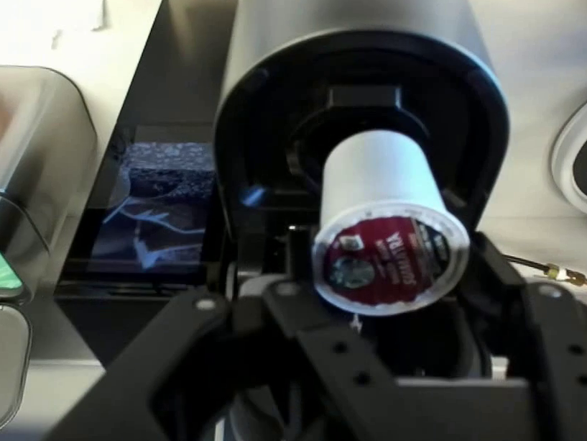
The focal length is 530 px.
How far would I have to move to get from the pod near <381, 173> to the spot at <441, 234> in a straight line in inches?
1.0 in.
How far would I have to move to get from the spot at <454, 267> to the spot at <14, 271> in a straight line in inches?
16.1 in.
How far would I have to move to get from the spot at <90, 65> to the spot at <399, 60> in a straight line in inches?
17.1 in.
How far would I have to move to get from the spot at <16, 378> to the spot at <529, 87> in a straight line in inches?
22.6 in.
